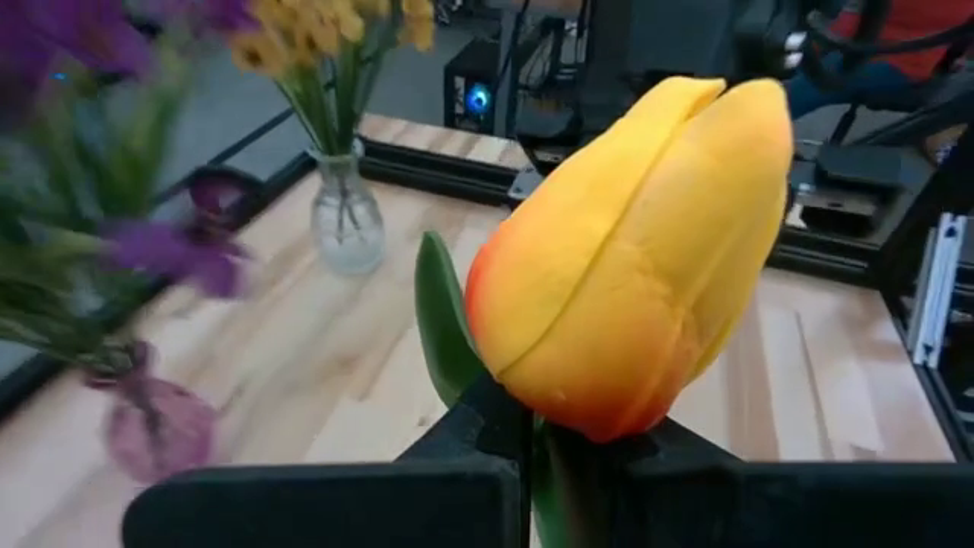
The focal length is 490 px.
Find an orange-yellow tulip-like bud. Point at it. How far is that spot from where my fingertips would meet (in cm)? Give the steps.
Where the fingertips would meet: pixel (537, 364), depth ≈ 11.0 cm
Orange-yellow tulip-like bud: pixel (617, 268), depth ≈ 6.8 cm
Forward = object depth - fingertip depth = 6.8 - 11.0 = -4.2 cm
Right of the fingertips ≈ 0.7 cm
Down from the fingertips ≈ -2.0 cm
Total distance = sqrt(forward^2 + right^2 + down^2) = sqrt((-4.2)^2 + 0.7^2 + (-2.0)^2) = 4.7 cm
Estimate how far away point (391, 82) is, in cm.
302.6
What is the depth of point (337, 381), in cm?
42.1
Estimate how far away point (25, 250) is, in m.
0.185
